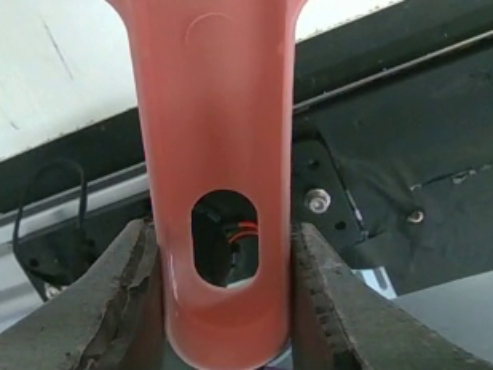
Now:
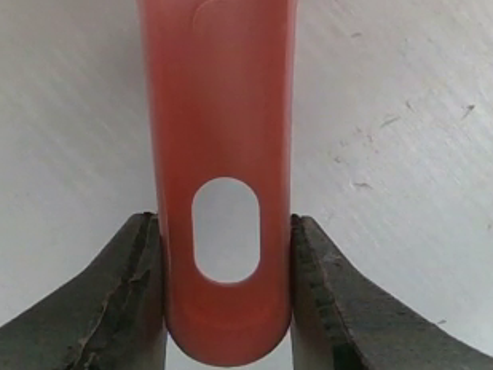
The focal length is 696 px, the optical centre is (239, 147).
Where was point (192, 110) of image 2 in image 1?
moved
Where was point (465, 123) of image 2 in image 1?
out of view
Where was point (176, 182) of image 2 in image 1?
moved
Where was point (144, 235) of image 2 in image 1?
on the gripper
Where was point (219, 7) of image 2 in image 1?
moved
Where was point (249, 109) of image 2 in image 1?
moved
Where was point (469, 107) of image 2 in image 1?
out of view
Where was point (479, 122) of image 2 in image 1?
out of view
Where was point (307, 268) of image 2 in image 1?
on the gripper
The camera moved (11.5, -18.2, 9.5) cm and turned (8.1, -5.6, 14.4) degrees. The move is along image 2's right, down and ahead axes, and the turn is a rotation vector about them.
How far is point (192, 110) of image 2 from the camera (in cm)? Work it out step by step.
Same point in image 1: it moved, so can't triangulate
Depth ≈ 12.1 cm
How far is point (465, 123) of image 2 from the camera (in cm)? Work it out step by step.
Same point in image 1: out of view, so can't triangulate
Depth ≈ 18.5 cm
